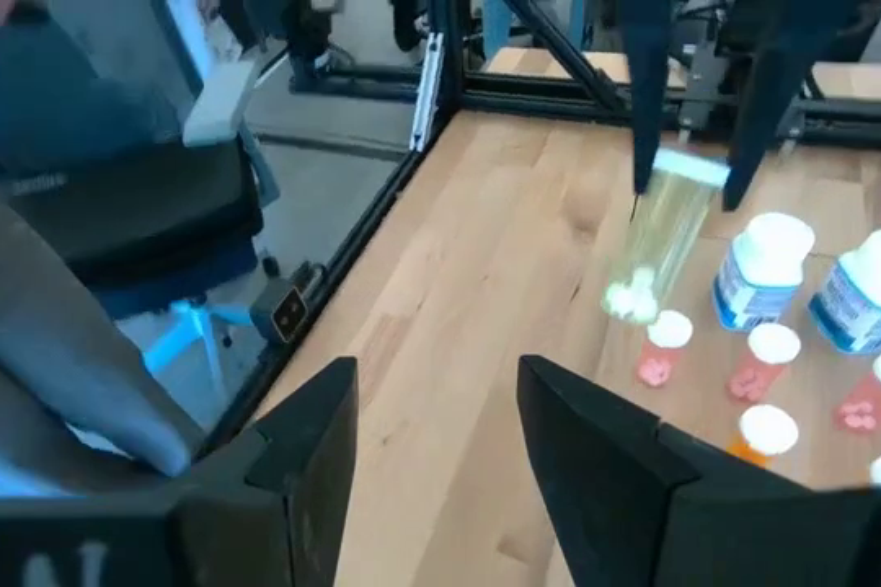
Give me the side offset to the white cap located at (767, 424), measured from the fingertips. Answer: My estimate is 19.7 cm to the right.
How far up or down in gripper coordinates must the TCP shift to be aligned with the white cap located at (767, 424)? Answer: You'd move 11.8 cm down.
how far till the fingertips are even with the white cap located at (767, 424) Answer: 15.2 cm in the pointing direction.
